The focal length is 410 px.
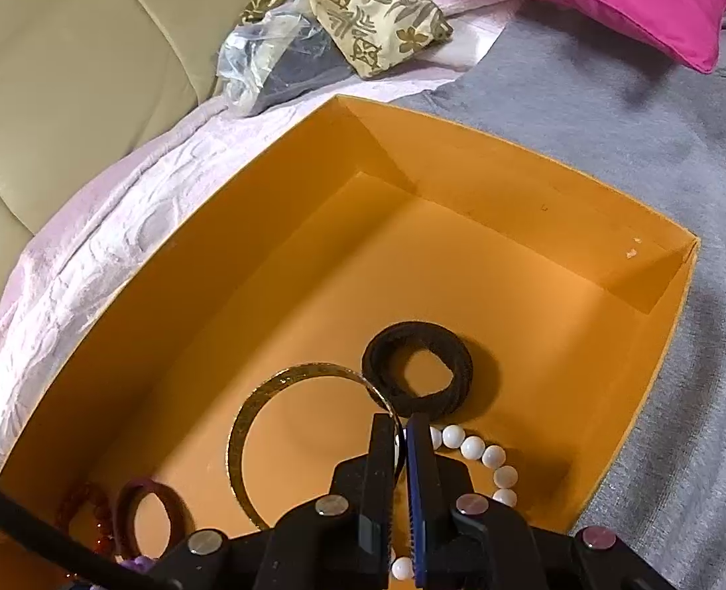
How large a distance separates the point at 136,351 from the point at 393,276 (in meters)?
0.141

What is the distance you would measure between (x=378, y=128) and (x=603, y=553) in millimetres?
212

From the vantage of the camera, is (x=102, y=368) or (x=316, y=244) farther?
(x=316, y=244)

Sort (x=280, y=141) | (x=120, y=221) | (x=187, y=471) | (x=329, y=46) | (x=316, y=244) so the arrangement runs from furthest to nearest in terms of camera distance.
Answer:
(x=329, y=46)
(x=120, y=221)
(x=316, y=244)
(x=280, y=141)
(x=187, y=471)

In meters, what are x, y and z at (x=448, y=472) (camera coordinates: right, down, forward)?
(0.021, 0.044, 0.092)

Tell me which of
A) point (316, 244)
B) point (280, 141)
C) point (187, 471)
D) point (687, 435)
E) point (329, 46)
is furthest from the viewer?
point (329, 46)

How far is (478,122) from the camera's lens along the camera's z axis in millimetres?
270

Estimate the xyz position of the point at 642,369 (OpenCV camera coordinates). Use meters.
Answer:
(0.097, 0.025, 0.116)

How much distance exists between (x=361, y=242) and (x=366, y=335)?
5.7cm

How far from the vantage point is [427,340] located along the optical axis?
172 millimetres

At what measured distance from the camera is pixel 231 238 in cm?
20.7

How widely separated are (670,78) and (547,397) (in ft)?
0.990

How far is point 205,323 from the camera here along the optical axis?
0.218 metres

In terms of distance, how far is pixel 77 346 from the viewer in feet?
0.523

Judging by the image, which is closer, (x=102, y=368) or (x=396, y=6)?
(x=102, y=368)

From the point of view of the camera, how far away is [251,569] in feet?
0.209

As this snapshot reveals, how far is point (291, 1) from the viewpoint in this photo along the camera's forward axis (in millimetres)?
354

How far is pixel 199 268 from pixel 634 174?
27.4 centimetres

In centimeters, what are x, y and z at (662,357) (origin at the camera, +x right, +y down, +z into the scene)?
(9.0, 1.8, 9.8)

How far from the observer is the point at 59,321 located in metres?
0.254

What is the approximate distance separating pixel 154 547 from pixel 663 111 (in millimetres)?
454

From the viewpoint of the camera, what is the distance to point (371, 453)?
0.321 feet

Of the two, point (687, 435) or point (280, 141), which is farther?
point (280, 141)
